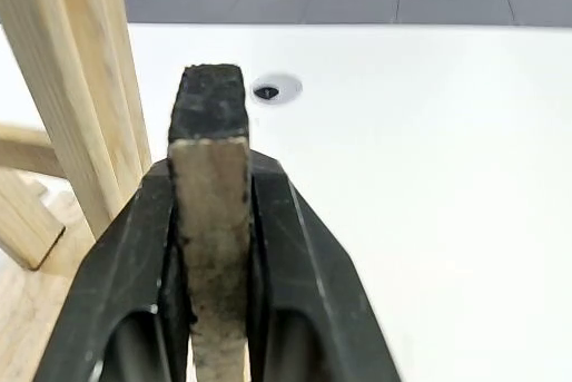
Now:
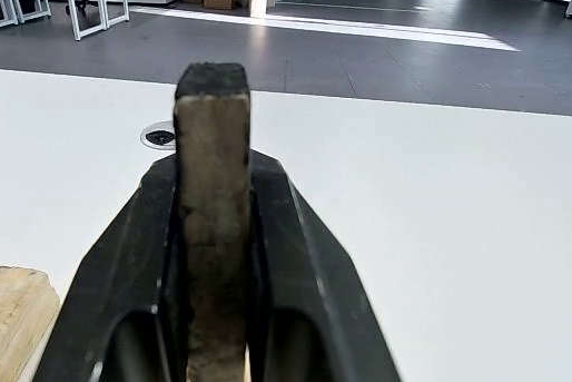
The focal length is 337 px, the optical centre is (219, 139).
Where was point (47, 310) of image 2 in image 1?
hidden
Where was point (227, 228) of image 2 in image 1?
on the gripper
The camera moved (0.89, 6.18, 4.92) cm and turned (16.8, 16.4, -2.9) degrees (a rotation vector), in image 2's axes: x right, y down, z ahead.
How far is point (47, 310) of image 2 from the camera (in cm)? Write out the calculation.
In image 1: hidden, so can't triangulate
Estimated depth ≈ 14.4 cm
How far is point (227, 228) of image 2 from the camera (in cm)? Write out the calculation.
In image 1: it moves with the camera, so can't triangulate
Estimated depth ≈ 6.2 cm
